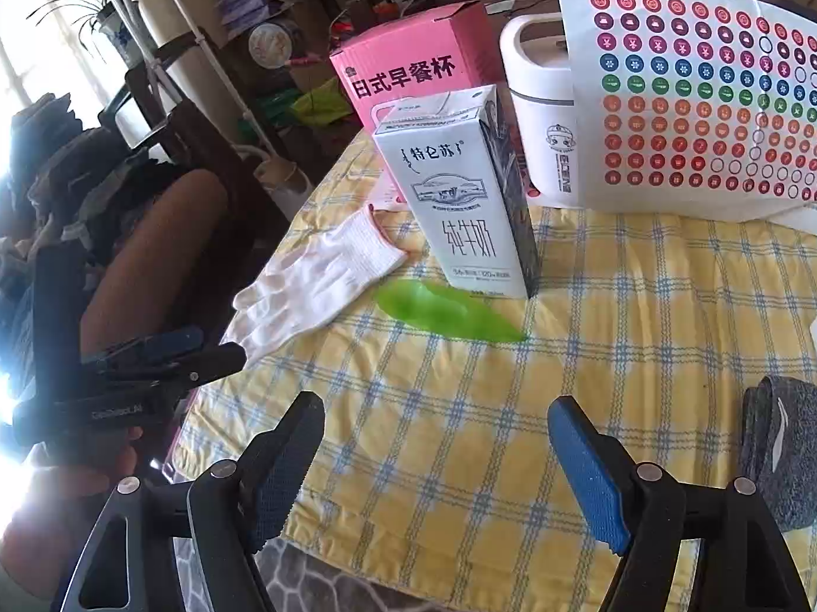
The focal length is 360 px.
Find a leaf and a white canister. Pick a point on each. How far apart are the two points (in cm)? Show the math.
Leaf: pixel (444, 312), depth ≈ 23.8 cm
White canister: pixel (541, 109), depth ≈ 20.0 cm
Gap in the image plane ≈ 14.3 cm
Depth gap = 23.8 - 20.0 = 3.8 cm
Straight-line distance = sqrt(gap in the image plane^2 + depth gap^2) = sqrt(14.3^2 + 3.8^2) = 14.8 cm
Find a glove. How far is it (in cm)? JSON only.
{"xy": [320, 280], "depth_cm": 29.7}
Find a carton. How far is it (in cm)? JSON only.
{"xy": [462, 191], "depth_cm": 17.2}
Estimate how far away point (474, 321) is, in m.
0.227
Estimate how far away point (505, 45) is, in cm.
18.5
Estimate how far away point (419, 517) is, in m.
0.167
